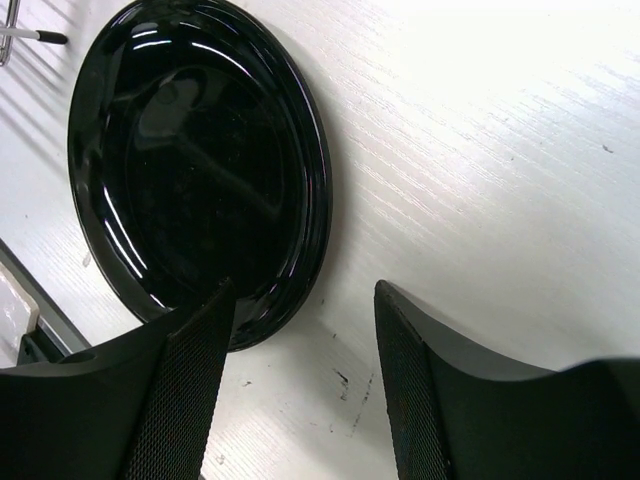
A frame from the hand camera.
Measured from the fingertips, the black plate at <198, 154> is 78 mm away.
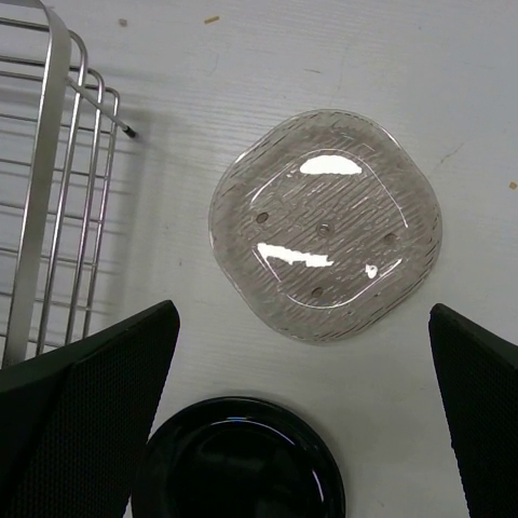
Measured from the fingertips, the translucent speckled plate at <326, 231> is 156 mm away.
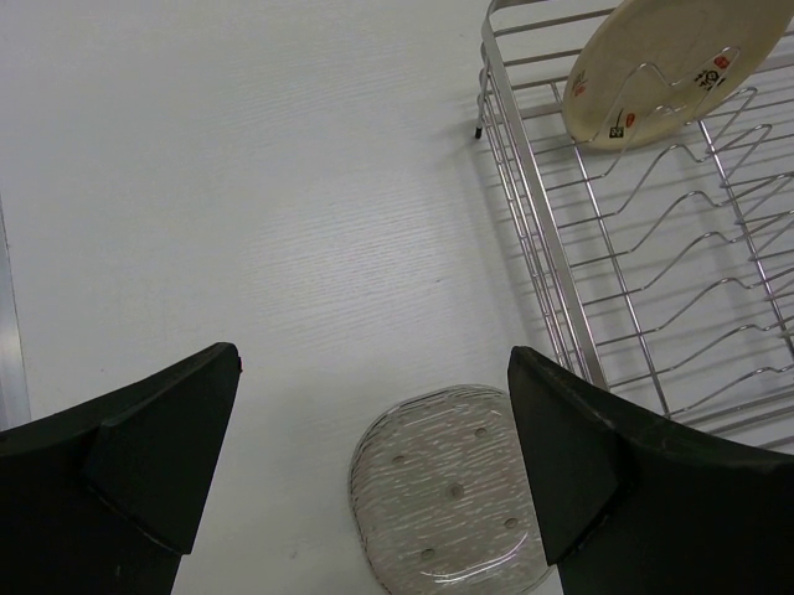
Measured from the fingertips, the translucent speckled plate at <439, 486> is 227 mm away.
